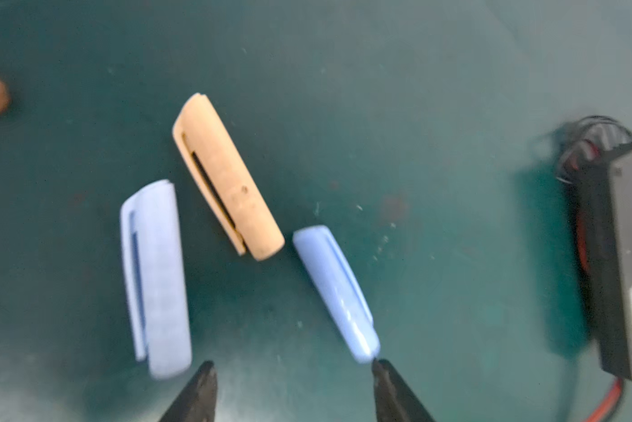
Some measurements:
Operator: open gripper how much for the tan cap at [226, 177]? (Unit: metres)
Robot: Something like 0.019 m.
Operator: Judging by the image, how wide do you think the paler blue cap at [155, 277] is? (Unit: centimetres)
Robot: roughly 1.9 cm
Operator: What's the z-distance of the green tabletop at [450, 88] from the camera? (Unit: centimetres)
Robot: Its depth is about 16.8 cm.
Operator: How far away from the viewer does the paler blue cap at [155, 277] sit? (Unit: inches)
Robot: 3.9 in from the camera.
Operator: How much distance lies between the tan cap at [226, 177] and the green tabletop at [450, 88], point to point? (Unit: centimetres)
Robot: It's about 13.6 cm.
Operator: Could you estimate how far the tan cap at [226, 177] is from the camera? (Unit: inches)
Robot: 4.3 in.
